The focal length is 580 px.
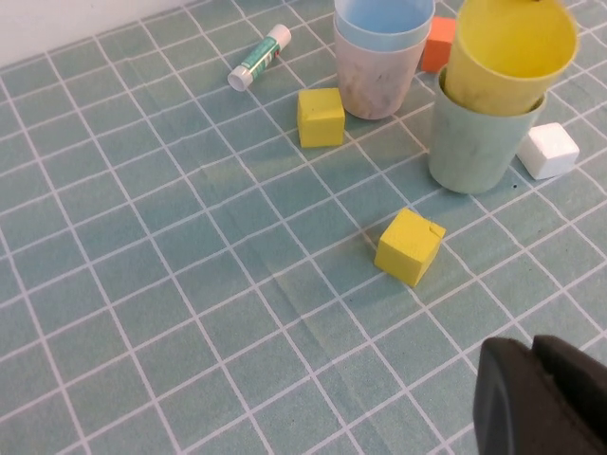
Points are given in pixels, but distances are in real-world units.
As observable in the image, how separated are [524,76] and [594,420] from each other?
364mm

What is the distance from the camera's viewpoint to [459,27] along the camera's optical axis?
0.378m

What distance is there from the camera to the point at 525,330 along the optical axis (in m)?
0.405

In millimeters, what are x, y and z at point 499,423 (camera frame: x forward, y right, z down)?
(101, 34, 33)

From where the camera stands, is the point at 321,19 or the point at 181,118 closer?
the point at 181,118

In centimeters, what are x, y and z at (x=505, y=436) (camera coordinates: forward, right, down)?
(9.8, 3.4, 3.4)

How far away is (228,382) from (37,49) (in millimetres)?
386

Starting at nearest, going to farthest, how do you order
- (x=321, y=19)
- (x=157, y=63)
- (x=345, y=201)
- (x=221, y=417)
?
(x=221, y=417)
(x=345, y=201)
(x=157, y=63)
(x=321, y=19)

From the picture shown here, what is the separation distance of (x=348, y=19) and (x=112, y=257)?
0.268m

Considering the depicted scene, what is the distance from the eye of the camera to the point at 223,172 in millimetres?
481

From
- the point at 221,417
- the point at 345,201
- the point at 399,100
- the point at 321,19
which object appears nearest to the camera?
the point at 221,417

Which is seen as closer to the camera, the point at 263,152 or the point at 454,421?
the point at 454,421

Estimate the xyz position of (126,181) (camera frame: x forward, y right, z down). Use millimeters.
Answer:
(474, -146, -43)

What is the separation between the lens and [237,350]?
1.293ft

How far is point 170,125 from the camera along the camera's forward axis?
510 millimetres

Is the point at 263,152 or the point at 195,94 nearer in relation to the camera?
the point at 263,152

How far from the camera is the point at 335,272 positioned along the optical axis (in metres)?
0.429

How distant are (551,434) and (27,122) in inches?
20.66

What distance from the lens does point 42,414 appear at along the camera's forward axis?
36.9 cm

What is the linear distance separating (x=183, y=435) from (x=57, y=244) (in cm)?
18.0

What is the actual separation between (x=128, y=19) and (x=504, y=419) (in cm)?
58.7

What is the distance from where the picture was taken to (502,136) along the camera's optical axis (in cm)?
39.8

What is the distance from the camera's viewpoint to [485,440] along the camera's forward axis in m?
0.111
